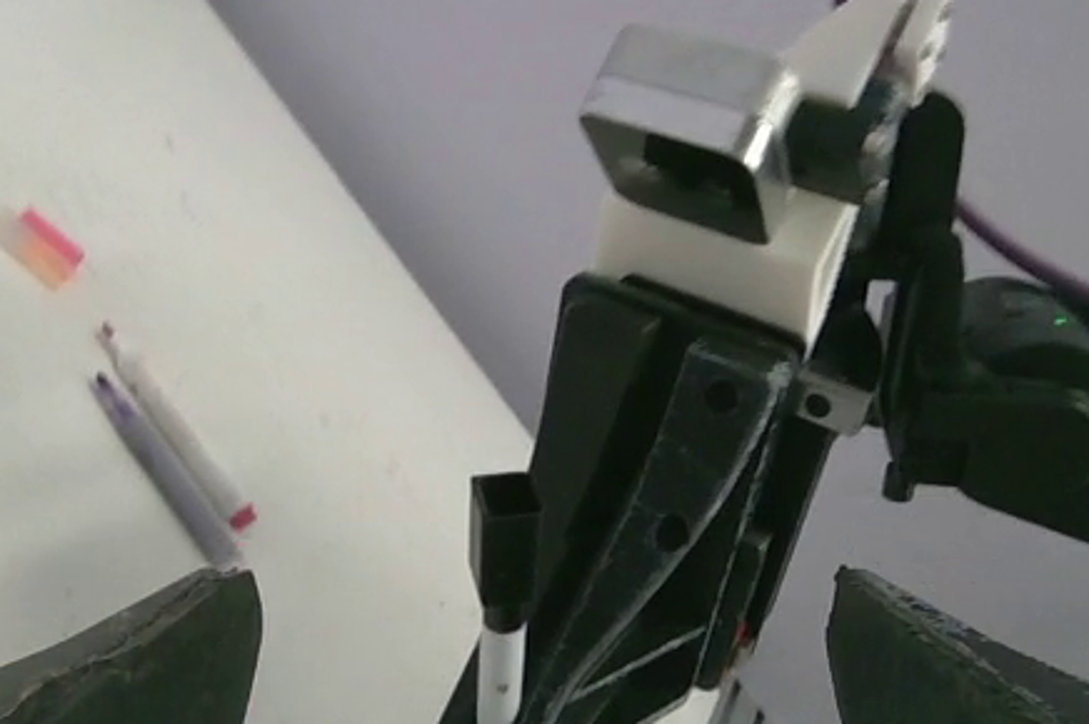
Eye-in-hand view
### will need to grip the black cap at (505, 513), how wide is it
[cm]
1.2 centimetres.

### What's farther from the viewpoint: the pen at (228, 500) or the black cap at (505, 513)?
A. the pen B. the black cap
A

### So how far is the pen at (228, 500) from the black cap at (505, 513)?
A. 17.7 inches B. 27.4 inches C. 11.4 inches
C

